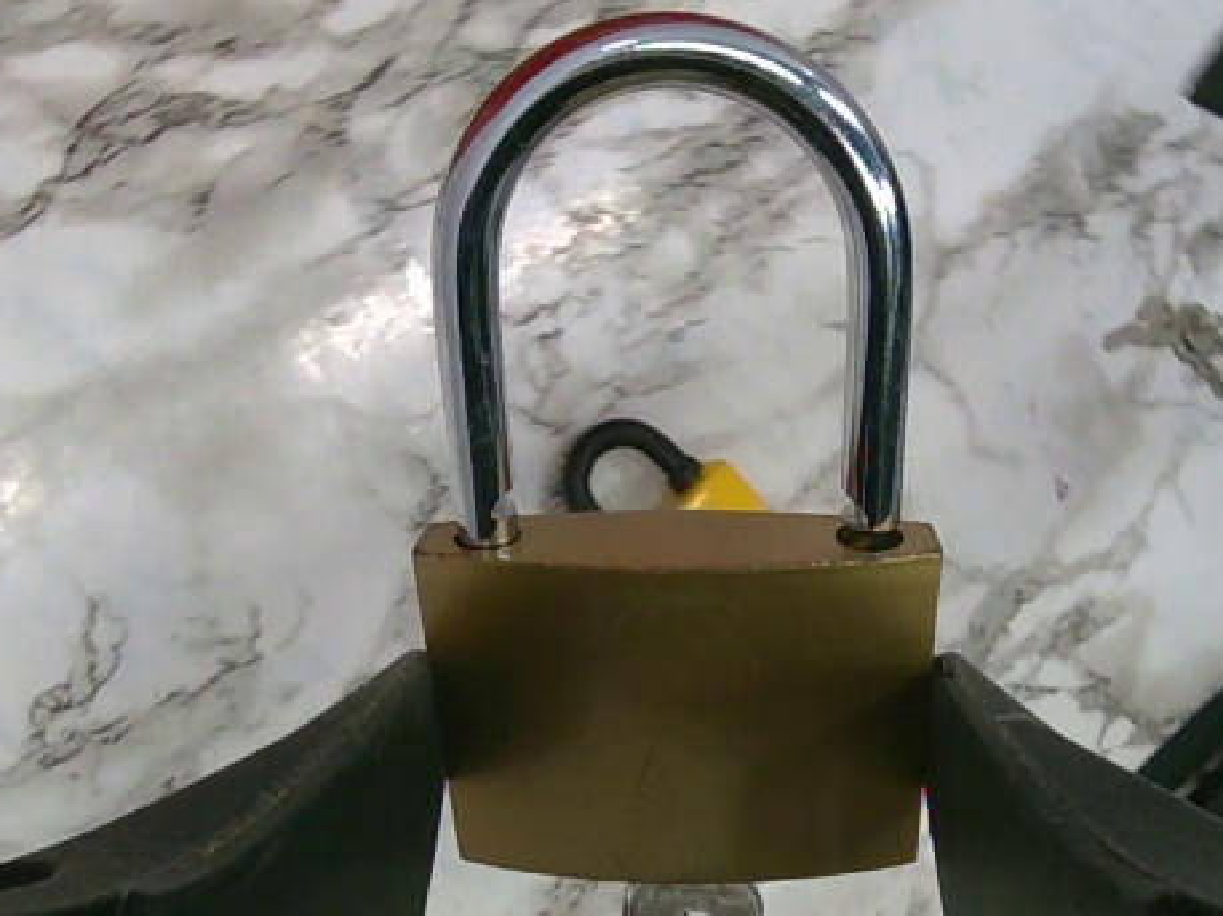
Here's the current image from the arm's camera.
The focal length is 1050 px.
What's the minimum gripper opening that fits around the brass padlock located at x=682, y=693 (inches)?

I'd estimate 2.2 inches.

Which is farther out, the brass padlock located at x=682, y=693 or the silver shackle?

The brass padlock lies farther out.

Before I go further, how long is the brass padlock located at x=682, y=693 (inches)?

Maybe 4.2 inches.

